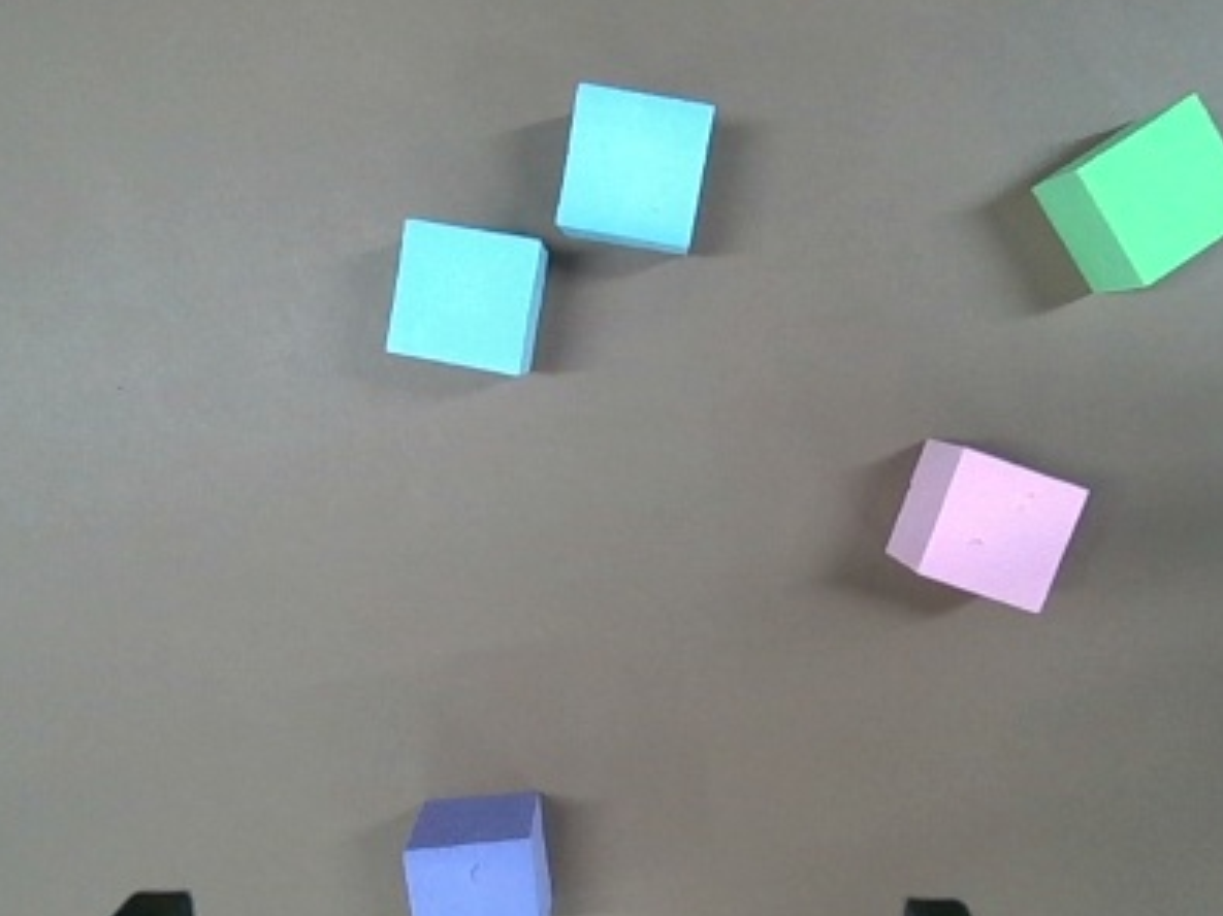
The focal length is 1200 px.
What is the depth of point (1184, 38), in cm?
56.5
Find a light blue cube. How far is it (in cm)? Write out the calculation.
Pixel: (478, 874)
Endpoints: (407, 885), (545, 874)
Size in pixels = √((545 - 407)² + (885 - 874)²) = 138 px
Real size ≈ 6.5 cm
Depth = focal length · real size / size in pixels = 1200 · 6.5 / 138 = 56.5 cm
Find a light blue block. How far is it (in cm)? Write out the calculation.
Pixel: (636, 153)
Endpoints: (621, 242), (648, 93)
Size in pixels = √((648 - 621)² + (242 - 93)²) = 151 px
Real size ≈ 6.4 cm
Depth = focal length · real size / size in pixels = 1200 · 6.4 / 151 = 50.9 cm
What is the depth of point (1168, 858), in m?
0.620
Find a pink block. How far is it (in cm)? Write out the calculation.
Pixel: (989, 524)
Endpoints: (907, 498), (1062, 552)
Size in pixels = √((1062 - 907)² + (552 - 498)²) = 164 px
Real size ≈ 7.4 cm
Depth = focal length · real size / size in pixels = 1200 · 7.4 / 164 = 54.1 cm
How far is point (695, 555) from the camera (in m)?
0.600
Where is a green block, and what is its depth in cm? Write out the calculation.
Pixel: (1159, 190)
Endpoints: (1111, 136), (1186, 261)
Size in pixels = √((1186 - 1111)² + (261 - 136)²) = 146 px
Real size ≈ 6.3 cm
Depth = focal length · real size / size in pixels = 1200 · 6.3 / 146 = 51.8 cm
